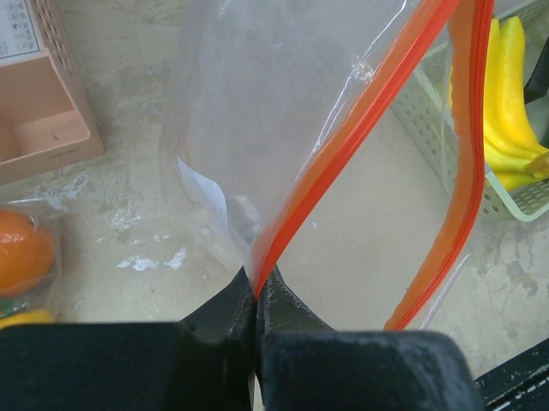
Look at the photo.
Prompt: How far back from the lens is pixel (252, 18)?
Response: 357 millimeters

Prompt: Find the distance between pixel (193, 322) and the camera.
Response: 77 millimeters

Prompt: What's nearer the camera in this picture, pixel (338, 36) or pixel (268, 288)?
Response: pixel (268, 288)

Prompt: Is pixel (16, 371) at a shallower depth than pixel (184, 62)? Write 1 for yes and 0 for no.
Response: 1

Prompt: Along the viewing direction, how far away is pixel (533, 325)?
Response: 401 millimeters

